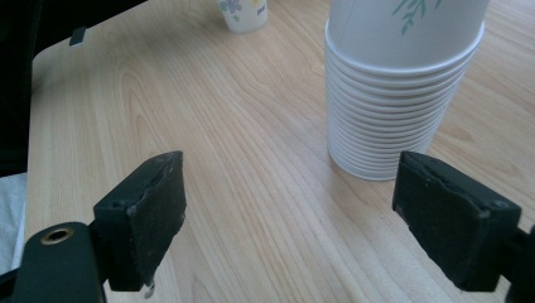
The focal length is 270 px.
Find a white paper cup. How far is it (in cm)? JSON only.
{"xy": [239, 18], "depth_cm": 31.9}
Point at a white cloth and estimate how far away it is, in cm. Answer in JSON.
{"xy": [14, 182], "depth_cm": 29.9}
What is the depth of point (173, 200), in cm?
8.7
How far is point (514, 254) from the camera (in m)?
0.060
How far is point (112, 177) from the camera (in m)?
0.250
